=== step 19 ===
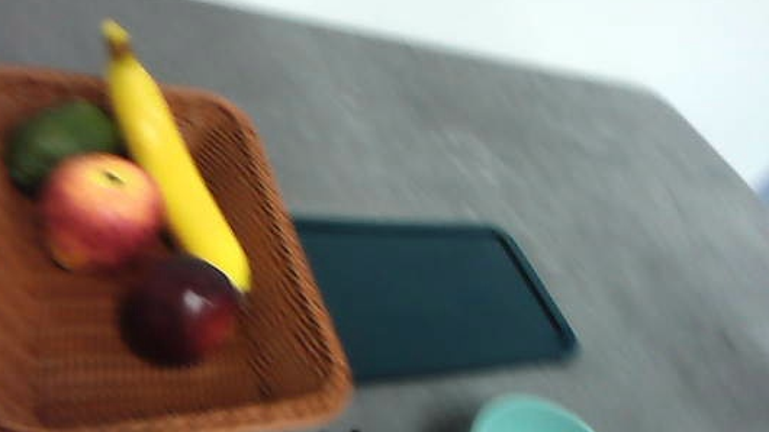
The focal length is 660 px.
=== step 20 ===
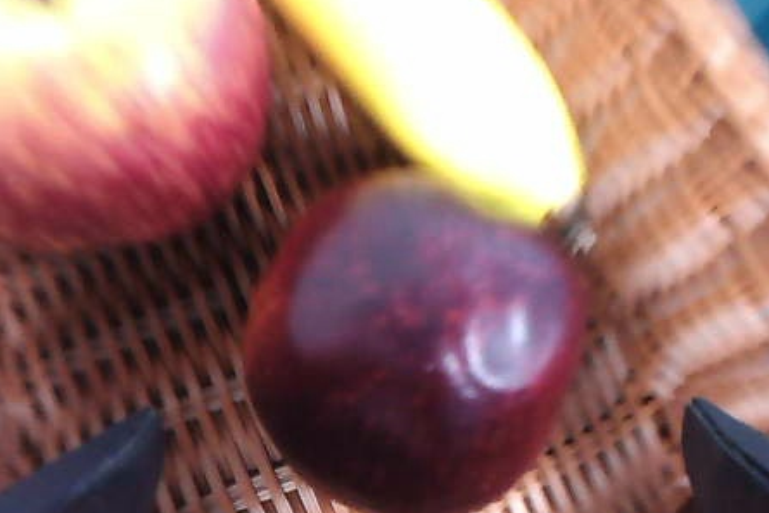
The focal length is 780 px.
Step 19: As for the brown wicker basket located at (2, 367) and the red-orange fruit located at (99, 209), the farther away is the red-orange fruit.
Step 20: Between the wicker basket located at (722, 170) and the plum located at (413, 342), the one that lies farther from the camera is the wicker basket.
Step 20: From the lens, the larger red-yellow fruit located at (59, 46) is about 12.5 centimeters away.
